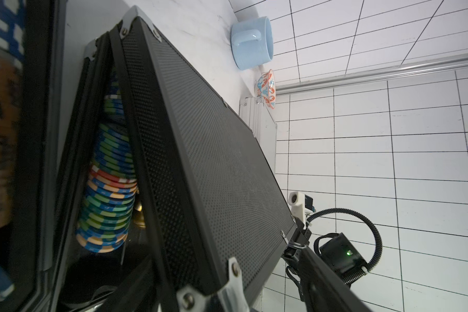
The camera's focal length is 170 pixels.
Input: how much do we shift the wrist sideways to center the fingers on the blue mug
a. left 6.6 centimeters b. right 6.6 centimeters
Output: b
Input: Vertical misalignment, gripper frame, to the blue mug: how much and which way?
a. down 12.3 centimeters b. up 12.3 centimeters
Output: b
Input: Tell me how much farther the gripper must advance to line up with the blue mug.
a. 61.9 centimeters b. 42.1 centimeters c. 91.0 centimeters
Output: b
